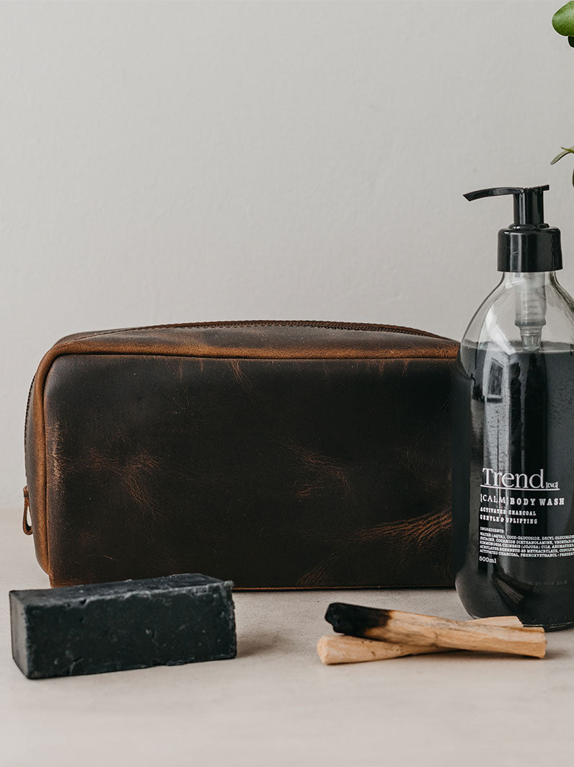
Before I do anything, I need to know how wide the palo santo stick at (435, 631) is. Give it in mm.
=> About 12 millimetres.
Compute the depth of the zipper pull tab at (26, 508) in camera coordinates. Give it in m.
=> About 0.802 metres.
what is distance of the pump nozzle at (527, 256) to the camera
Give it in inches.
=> About 26.2 inches.
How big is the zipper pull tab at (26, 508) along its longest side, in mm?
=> About 27 millimetres.
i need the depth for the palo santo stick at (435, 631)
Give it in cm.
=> About 64.0 centimetres.
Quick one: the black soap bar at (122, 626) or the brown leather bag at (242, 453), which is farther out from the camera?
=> The brown leather bag.
